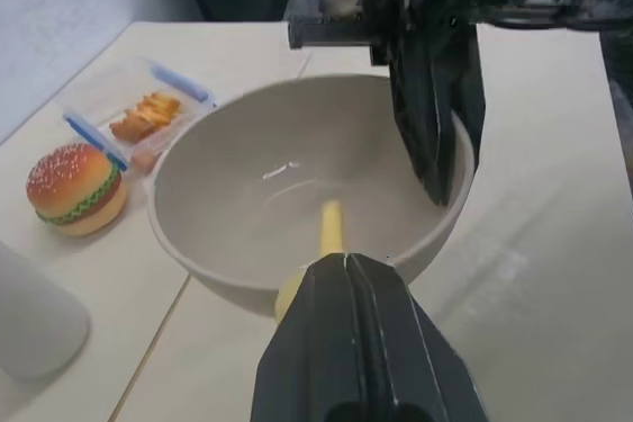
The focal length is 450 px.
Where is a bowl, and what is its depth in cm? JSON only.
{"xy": [243, 182], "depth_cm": 22.9}
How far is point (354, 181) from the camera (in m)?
0.224
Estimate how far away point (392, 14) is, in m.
0.193
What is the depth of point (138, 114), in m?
0.579
